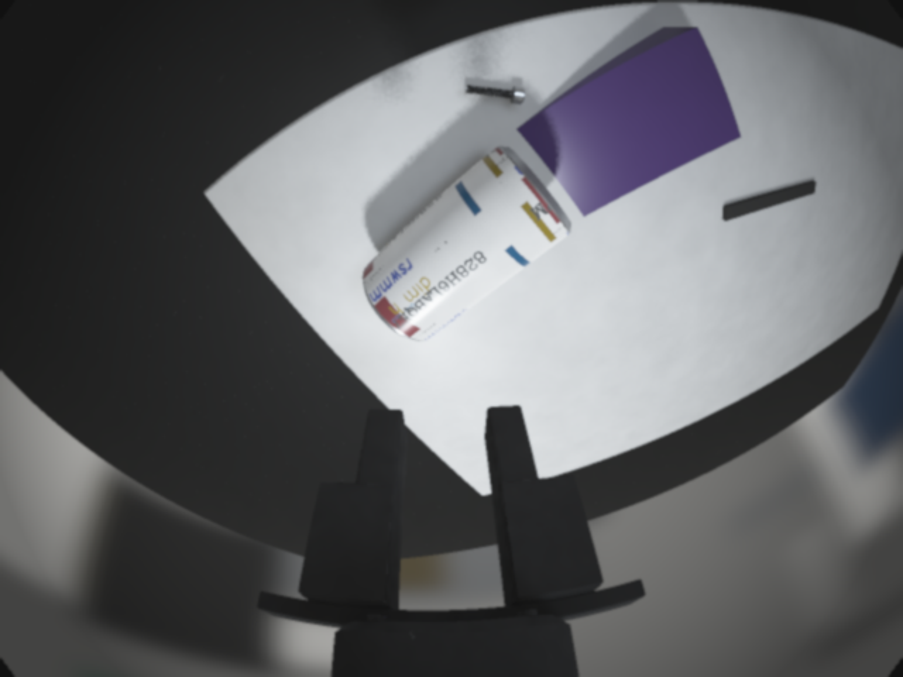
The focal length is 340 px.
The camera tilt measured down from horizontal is 46°.
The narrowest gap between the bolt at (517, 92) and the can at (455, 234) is 29mm.
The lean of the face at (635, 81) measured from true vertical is 75°.
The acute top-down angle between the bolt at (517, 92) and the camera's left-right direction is 5°.
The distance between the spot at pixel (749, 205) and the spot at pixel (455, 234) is 284mm.
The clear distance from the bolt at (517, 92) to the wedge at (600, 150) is 12mm.
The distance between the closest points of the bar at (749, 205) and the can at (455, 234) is 175mm.
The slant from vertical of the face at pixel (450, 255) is 64°.
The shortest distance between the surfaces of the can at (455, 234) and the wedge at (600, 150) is 13mm.
